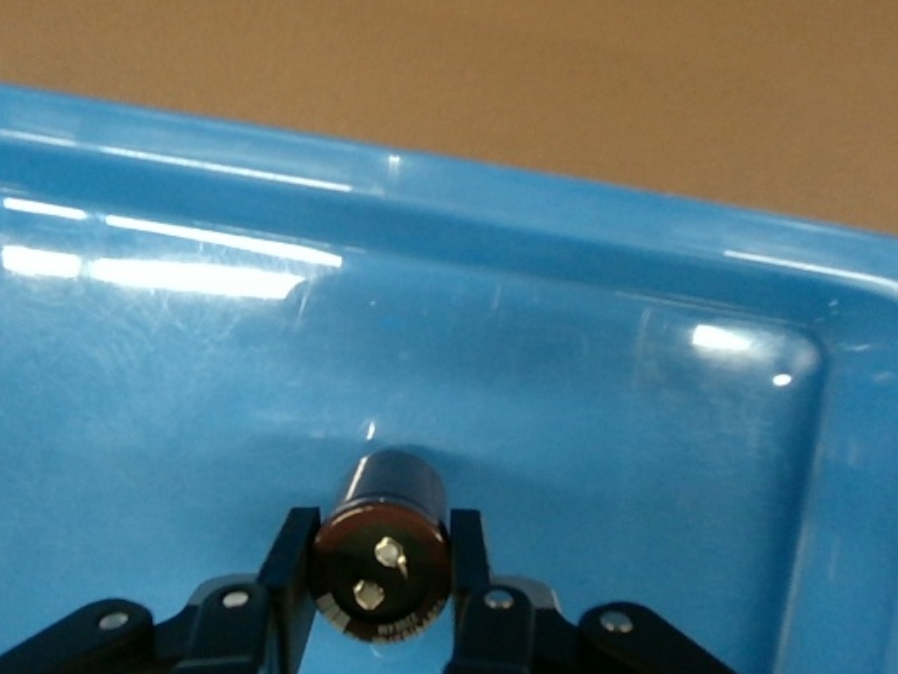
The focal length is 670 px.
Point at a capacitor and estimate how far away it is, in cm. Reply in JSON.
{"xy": [378, 576], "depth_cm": 14.6}
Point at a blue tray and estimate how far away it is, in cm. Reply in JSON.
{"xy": [148, 324], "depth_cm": 19.2}
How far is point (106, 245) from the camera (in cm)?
19.0
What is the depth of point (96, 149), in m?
0.16
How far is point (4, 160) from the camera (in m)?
0.17
